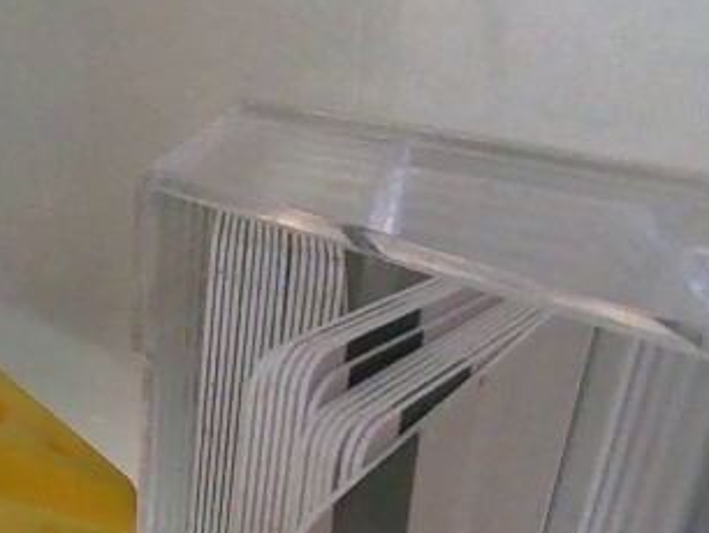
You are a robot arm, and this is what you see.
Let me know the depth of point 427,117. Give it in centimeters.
13.6 centimeters.
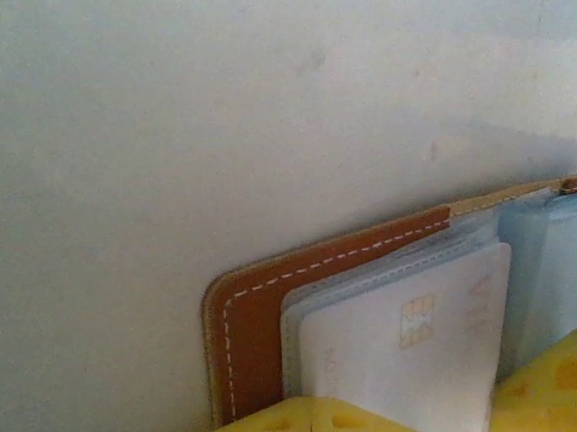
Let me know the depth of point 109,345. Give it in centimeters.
6.6 centimeters.
